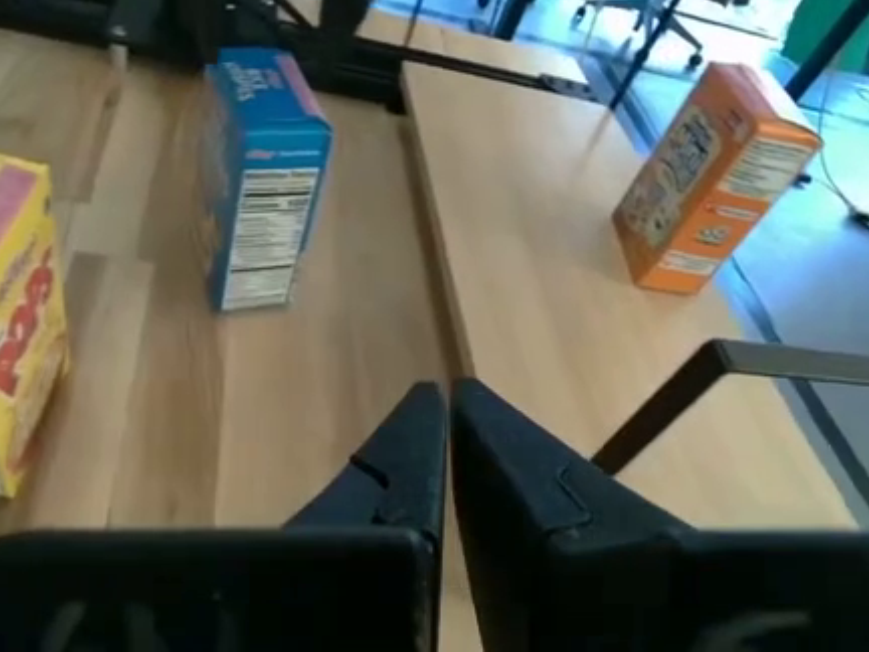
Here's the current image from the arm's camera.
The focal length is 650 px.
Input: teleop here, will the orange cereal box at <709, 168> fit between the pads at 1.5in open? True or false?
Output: False.
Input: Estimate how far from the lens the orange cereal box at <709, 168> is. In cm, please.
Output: 36.1cm.
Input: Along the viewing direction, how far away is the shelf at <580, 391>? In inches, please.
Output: 13.3in.
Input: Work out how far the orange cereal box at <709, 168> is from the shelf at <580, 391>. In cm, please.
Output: 14.6cm.
